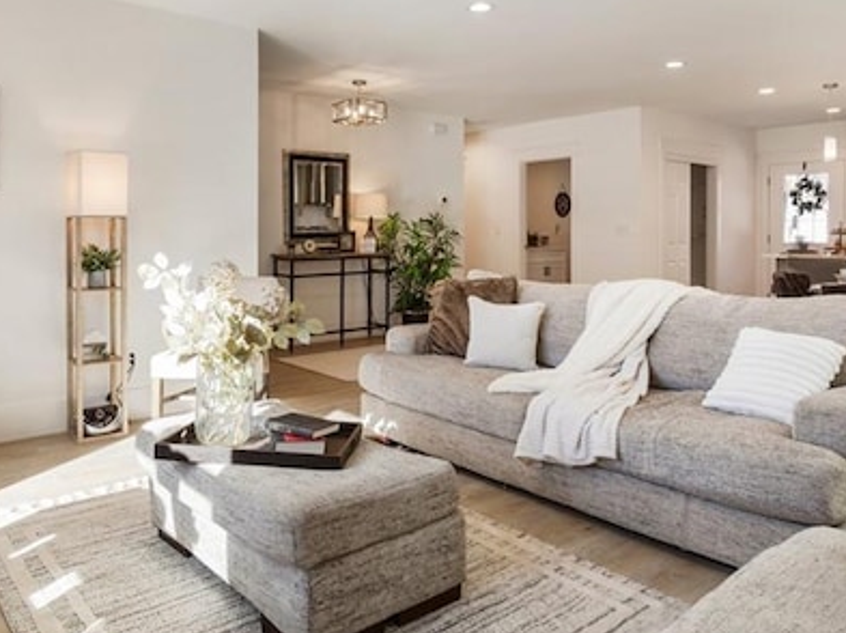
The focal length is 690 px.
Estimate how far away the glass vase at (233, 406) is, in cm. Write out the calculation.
Endpoints: (230, 359), (230, 448)
Actual size ≈ 29.9 cm
Size in the image = 448 − 359 = 89 px
Distance from the camera = focal length × actual size ÷ size in the image = 690 × 29.9 ÷ 89 = 231.8 cm
